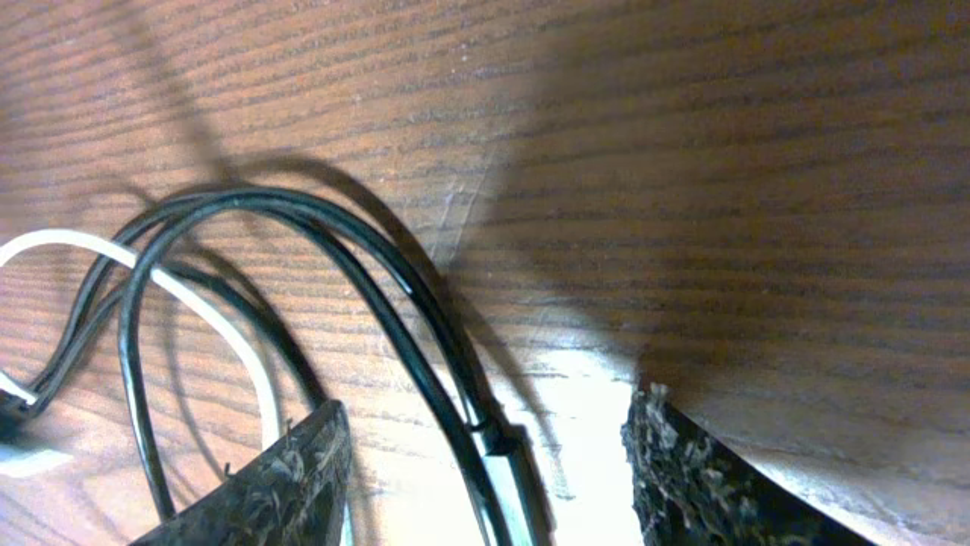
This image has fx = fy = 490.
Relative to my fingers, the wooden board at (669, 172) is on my right.
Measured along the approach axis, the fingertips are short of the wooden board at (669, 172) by 1 cm.
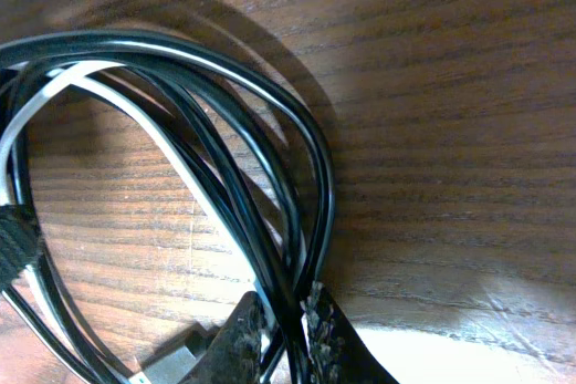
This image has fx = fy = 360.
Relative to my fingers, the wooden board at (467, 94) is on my right.
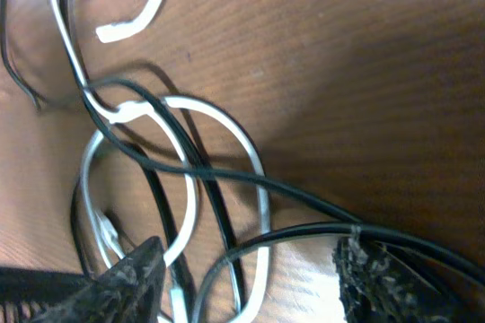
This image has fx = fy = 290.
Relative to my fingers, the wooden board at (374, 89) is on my right.
